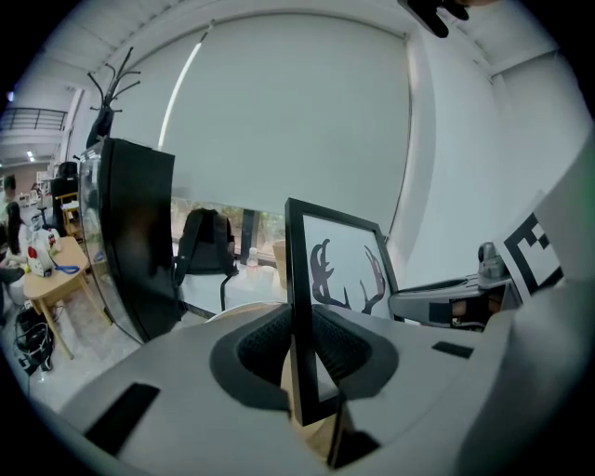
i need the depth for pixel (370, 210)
about 0.772 m
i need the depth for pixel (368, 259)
about 0.156 m
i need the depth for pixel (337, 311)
about 0.092 m
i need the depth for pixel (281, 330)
about 0.092 m
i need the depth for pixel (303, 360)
about 0.095 m
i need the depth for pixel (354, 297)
about 0.134 m
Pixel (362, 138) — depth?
about 0.668 m
